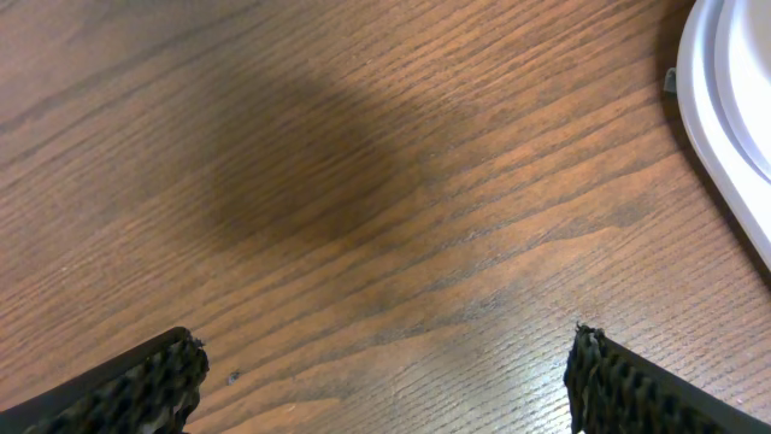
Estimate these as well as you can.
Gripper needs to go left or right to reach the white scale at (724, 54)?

Right

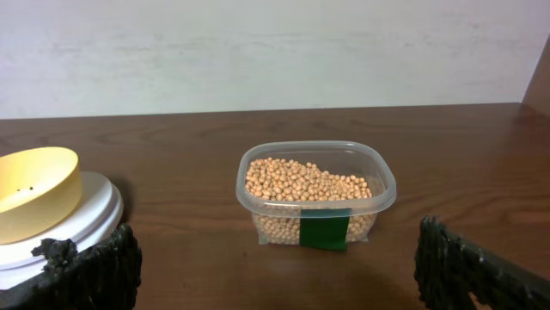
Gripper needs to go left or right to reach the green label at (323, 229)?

Right

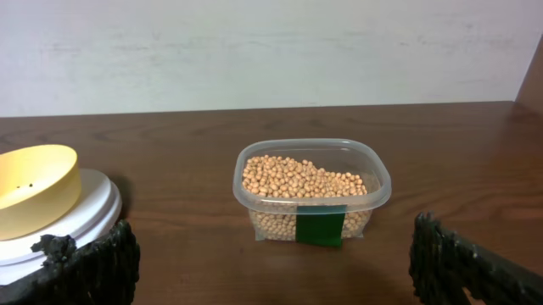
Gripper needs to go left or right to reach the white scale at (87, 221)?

Left

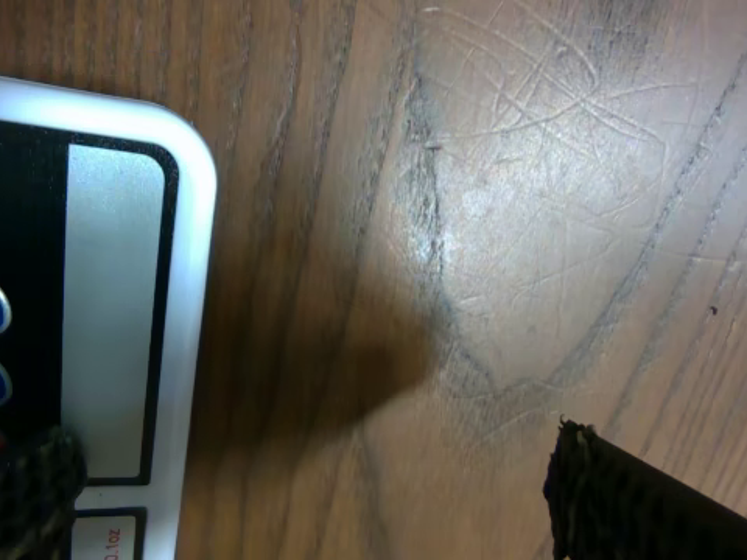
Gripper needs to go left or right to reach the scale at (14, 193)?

Left

